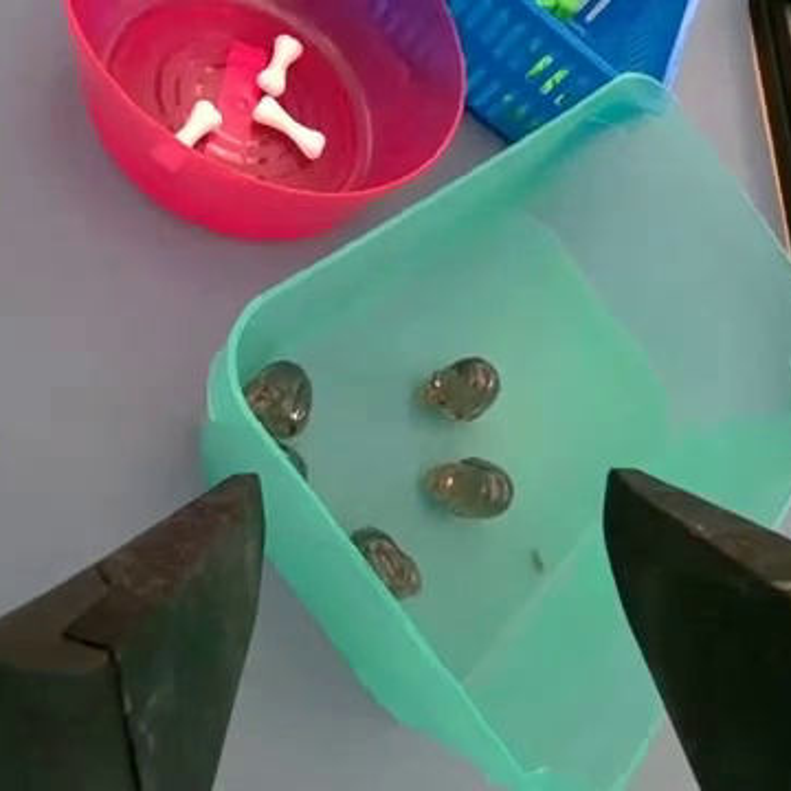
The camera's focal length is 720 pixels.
Query: In the wrist camera image, does the gripper need to move up or down to point straight at the white bones seen at (293, 132)?
(A) down
(B) up
Result: (B)
Query: Is the gripper pointing at the teal bin seen at (546, 440) tightly enough, meaning within 2 inches?
(A) Yes
(B) No
Result: (B)
Query: Which direction, left or right, aligns the end effector with the white bones seen at (293, 132)?
(A) left
(B) right
Result: (A)
Query: Quick one: depth of the teal bin seen at (546, 440)?
(A) 10 inches
(B) 5 inches
(C) 3 inches
Result: (A)
Query: In gripper-forward terms, how far away is the white bones seen at (293, 132) from the tips?
(A) 4 inches
(B) 6 inches
Result: (B)
